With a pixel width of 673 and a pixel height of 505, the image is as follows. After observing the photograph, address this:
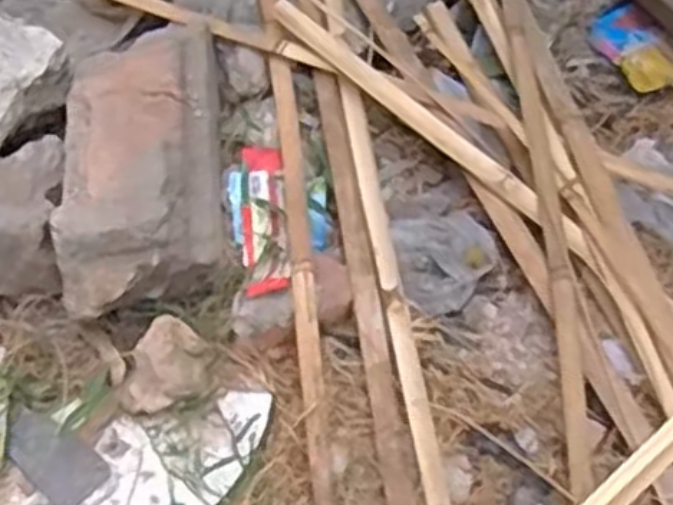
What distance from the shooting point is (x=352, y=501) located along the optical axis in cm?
88.5

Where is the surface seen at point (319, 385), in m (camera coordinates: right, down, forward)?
(-0.018, 0.127, 0.939)

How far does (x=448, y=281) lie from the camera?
39.74 inches

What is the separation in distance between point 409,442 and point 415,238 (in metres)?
0.24

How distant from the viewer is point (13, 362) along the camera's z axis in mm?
957

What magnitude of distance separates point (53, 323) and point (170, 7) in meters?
0.42

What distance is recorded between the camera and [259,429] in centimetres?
91.7

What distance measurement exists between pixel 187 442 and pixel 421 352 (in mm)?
242

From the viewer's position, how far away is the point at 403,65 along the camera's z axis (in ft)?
3.73

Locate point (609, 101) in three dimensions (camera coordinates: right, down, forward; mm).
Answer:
(321, -180, 1184)

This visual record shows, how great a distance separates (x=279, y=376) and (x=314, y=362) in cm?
4.0

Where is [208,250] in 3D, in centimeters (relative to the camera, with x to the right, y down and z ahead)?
(-12.8, -0.2, 96.9)

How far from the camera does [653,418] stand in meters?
0.92

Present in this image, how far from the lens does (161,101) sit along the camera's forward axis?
979 mm

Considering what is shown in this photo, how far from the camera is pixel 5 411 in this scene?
0.90 metres

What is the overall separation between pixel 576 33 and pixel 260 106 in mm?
423

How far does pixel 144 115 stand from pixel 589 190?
460 mm

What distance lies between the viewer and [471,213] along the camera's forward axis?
3.461ft
